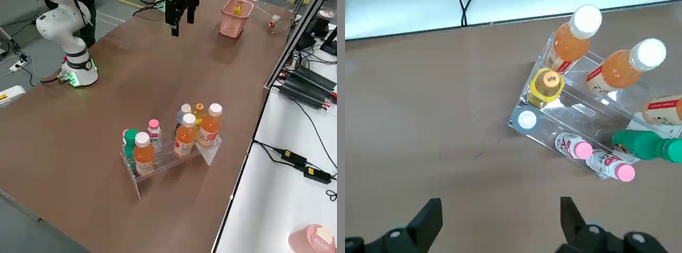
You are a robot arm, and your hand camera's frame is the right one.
Aligning the claw with the orange bottles at (620, 69) in the gripper's frame takes 0.174 meters to the right and 0.125 meters up.
The forward distance from the fingertips along the approach axis to the orange bottles at (620, 69) is 0.178 meters.
